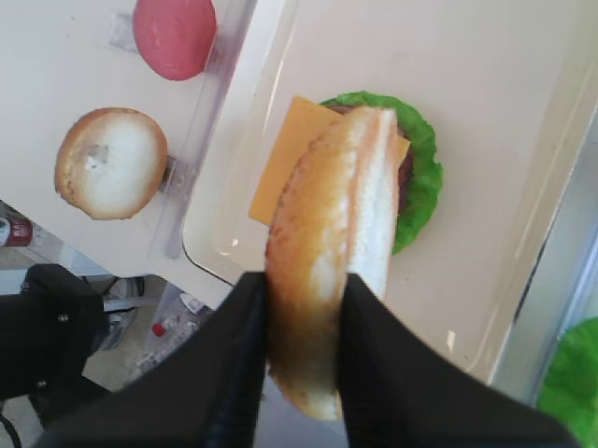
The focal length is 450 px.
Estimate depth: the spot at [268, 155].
374 mm, roughly.
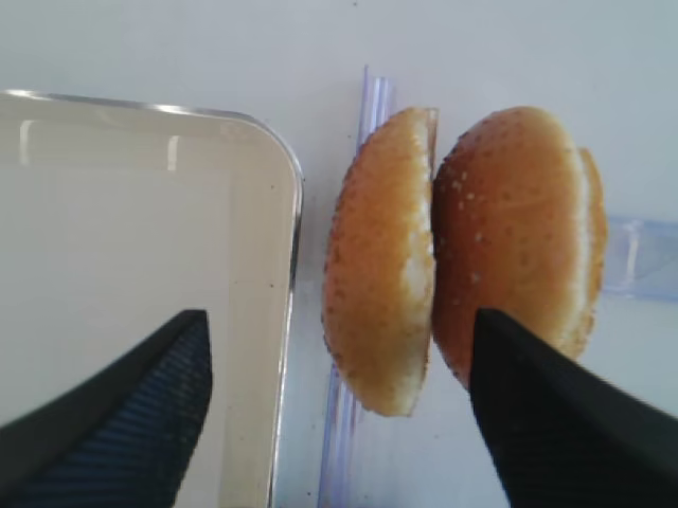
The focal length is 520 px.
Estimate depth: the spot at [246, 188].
224 mm, roughly.
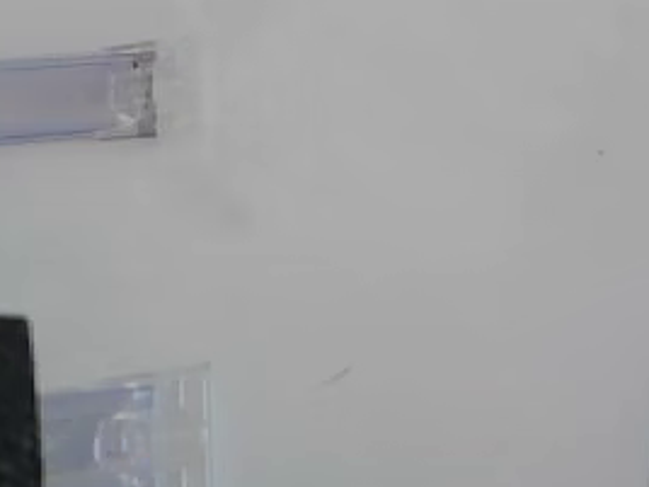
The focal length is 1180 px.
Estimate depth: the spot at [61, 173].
384 mm, roughly.
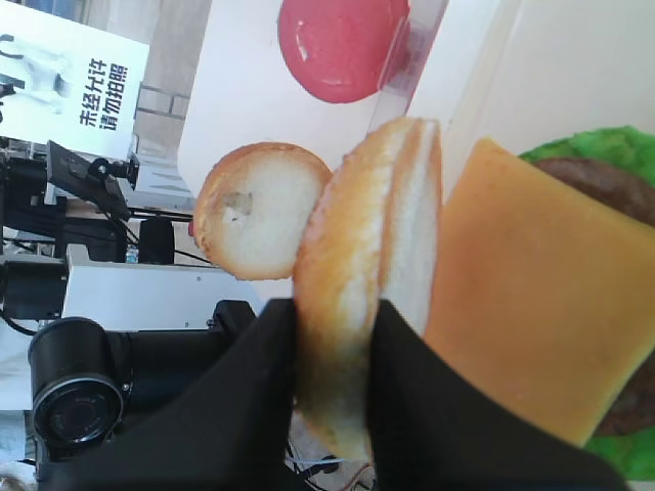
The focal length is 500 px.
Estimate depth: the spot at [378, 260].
106 mm, roughly.
